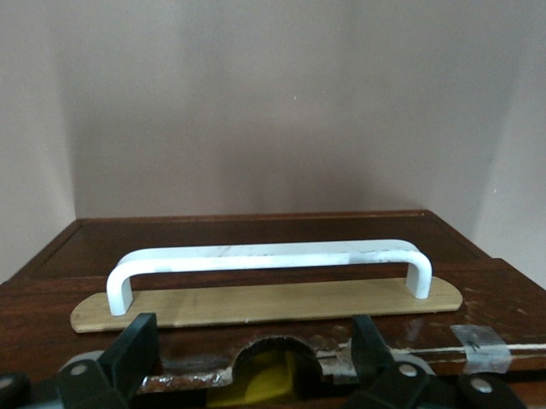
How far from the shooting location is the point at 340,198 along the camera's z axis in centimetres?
32.3

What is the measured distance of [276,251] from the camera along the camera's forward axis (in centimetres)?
16.5

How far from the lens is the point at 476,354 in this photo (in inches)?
6.02

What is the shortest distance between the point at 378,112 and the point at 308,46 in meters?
0.084

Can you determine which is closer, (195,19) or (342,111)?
(195,19)

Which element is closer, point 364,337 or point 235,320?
point 364,337

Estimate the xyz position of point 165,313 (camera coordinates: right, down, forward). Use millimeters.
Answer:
(-57, 54, 170)

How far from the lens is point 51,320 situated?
6.86 inches

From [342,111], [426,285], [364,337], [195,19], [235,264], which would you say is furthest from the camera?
[342,111]

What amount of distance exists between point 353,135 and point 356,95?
0.116 feet

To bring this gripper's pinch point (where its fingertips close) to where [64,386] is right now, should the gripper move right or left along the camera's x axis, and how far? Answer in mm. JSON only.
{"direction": "left", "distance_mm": 52}

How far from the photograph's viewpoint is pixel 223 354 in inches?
5.91

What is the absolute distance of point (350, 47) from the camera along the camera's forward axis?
0.882 ft

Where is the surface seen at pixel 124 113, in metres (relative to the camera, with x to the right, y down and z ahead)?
(-0.126, -0.079, 0.274)

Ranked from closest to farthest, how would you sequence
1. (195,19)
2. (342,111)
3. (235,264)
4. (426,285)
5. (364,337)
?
1. (364,337)
2. (235,264)
3. (426,285)
4. (195,19)
5. (342,111)

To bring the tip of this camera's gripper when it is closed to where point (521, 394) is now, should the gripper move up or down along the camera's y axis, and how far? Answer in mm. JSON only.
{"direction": "down", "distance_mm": 21}

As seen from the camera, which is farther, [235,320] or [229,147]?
[229,147]

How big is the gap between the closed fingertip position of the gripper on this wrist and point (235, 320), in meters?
0.011

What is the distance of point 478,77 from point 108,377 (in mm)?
340

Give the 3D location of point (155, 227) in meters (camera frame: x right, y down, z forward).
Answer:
(-0.107, 0.017, 0.296)

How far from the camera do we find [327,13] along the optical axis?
0.844 ft

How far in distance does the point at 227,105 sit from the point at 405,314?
0.208 m

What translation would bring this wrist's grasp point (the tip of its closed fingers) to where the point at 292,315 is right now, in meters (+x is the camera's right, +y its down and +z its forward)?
(0.019, -0.007, 0.005)

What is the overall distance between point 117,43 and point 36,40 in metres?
0.059

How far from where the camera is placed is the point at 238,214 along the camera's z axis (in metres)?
0.320

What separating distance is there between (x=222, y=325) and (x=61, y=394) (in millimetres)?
80

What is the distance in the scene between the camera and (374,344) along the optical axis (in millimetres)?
124
